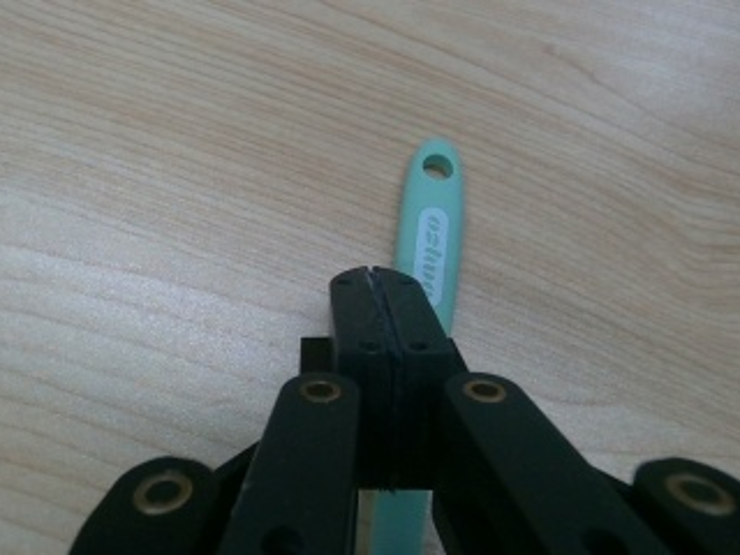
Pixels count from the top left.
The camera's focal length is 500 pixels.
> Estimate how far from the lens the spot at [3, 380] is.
Roughly 10.0 cm.
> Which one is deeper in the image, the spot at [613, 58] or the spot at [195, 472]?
The spot at [613, 58].
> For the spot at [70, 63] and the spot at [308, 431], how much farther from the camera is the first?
Roughly 6.3 cm.
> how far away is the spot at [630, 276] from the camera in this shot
Roughly 12.9 cm.
